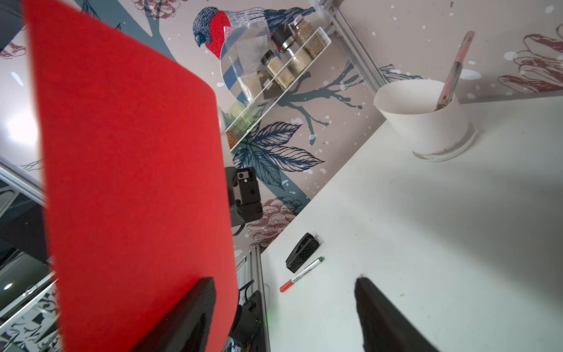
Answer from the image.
lateral gap from the fingertips to the red paper sheet at (149,180) ... Left: 2.0 in.
lateral correction for the marker at (315,263) ... Right.
the marker at (315,263) axial distance ahead of gripper ... 11.3 in.
vertical error from the tool axis to the red paper sheet at (149,180), wrist view ... Up: 2.1 in.
the white cup at (438,132) sideways correction ... Right: 12.0 in.
the white cup at (438,132) range from camera ... 15.4 in.
